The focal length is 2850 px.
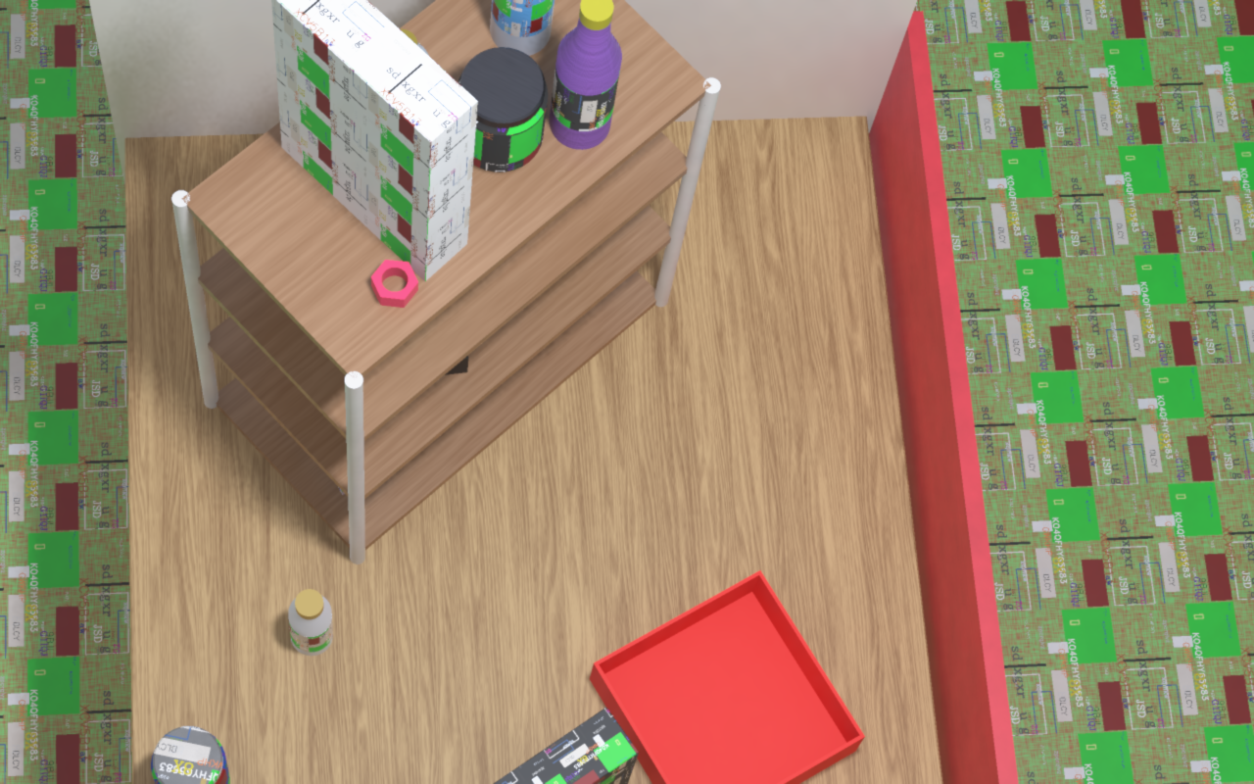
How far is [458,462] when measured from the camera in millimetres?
3192

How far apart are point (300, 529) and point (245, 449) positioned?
11.3cm

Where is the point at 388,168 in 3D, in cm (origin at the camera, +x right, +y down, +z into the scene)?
(-21.2, -19.9, 254.1)

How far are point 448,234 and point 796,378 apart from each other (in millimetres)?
740

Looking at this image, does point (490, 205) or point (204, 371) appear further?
point (204, 371)

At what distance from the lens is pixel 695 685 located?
3131 mm

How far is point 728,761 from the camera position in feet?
10.18

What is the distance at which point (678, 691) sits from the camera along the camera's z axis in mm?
3127

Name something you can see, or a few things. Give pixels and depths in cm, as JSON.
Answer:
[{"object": "bin", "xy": [727, 695], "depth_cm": 313.0}, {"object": "box", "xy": [376, 125], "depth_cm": 248.6}]

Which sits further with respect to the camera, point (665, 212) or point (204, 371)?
point (665, 212)

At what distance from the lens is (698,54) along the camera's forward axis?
10.576 feet

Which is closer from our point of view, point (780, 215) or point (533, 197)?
point (533, 197)

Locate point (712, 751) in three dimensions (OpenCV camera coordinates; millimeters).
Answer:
(93, 391, 3106)

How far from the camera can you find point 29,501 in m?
3.81

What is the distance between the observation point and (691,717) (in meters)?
3.12

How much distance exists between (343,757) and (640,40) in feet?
2.78

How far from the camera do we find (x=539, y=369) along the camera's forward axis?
3.24 m

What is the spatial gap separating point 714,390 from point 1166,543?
94.2cm
